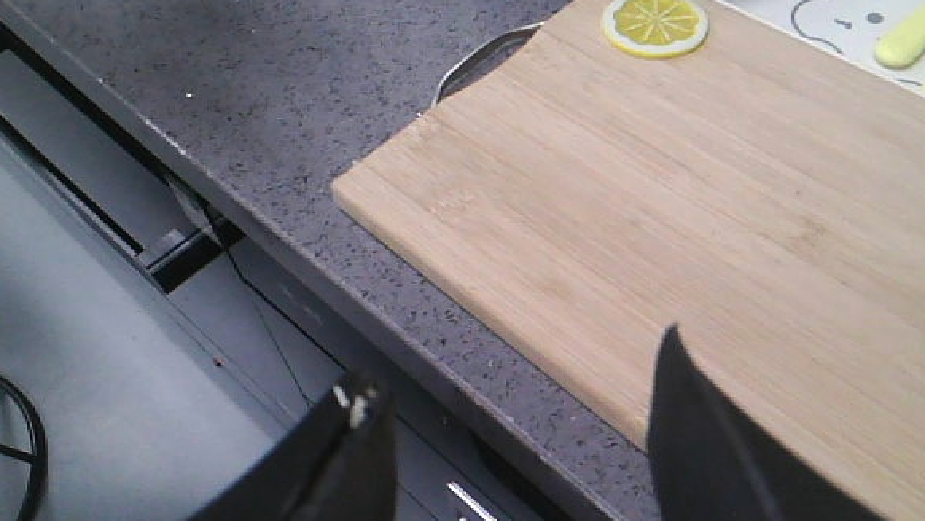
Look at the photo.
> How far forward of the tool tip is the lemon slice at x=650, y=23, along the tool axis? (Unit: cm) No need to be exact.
35
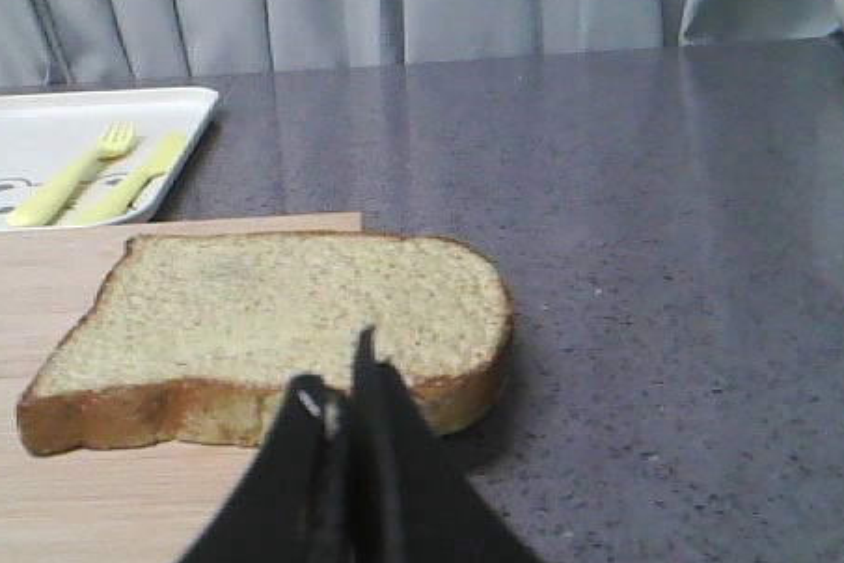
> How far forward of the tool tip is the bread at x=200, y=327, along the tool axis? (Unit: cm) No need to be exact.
16
